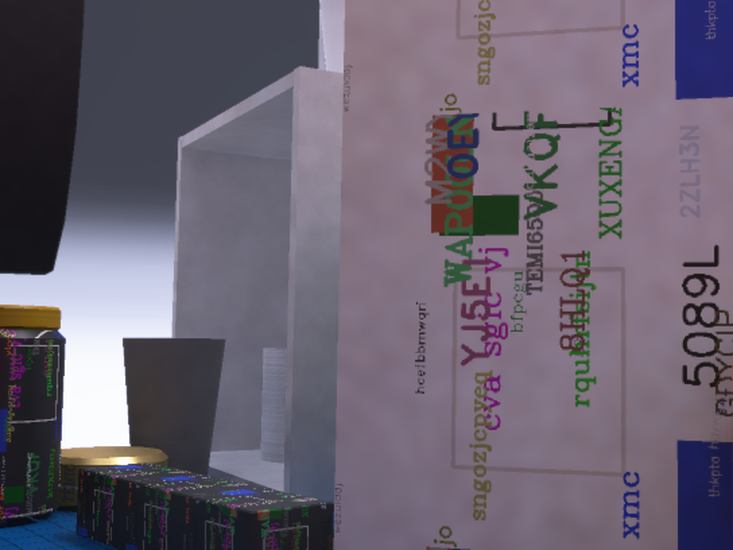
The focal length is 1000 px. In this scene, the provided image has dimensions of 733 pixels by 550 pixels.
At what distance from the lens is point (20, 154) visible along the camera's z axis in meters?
0.204

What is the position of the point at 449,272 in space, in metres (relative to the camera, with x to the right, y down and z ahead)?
(0.035, -0.001, 0.424)

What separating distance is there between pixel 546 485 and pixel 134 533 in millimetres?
236

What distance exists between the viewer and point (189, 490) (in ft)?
1.662

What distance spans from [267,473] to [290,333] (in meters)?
0.151

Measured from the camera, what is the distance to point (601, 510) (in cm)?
39.9

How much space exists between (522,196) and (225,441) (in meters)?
0.588

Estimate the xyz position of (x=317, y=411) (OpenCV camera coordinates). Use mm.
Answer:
(-33, 93, 682)

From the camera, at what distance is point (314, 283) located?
686 millimetres

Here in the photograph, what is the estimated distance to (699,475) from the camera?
0.389 metres

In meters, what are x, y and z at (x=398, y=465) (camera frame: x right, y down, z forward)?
(0.014, 0.081, 0.425)

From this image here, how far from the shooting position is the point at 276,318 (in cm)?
96.9

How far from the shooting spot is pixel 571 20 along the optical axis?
41.7 centimetres

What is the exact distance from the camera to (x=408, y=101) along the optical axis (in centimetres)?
43.5

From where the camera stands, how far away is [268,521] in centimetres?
44.9

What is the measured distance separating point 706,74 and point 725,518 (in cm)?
17.8
